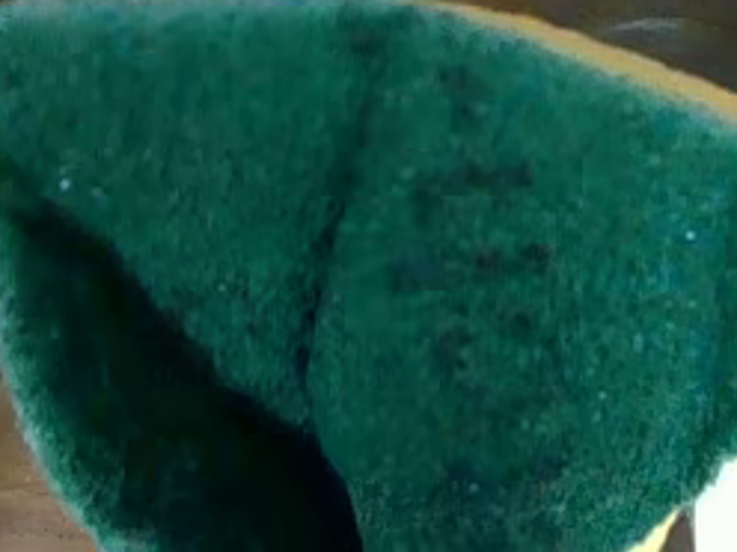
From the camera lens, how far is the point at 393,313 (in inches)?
3.03

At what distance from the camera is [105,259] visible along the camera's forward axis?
3.19 inches

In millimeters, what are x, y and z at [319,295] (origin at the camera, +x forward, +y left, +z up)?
(79, 4, -2)

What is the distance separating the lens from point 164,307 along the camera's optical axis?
0.080 meters

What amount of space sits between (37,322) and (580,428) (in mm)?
44

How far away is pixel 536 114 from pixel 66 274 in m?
0.040

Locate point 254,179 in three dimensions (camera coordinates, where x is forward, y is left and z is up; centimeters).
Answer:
(7.9, 0.9, 0.8)

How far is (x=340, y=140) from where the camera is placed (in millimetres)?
79

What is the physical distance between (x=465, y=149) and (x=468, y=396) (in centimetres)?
1.9

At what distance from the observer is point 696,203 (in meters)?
0.075

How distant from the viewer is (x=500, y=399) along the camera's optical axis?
0.075 metres

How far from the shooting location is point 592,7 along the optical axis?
0.260 m

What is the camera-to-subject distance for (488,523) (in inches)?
2.92

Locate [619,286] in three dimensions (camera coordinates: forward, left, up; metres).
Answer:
(0.075, -0.020, -0.001)

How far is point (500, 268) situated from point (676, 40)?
208 millimetres

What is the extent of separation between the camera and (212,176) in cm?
7.9
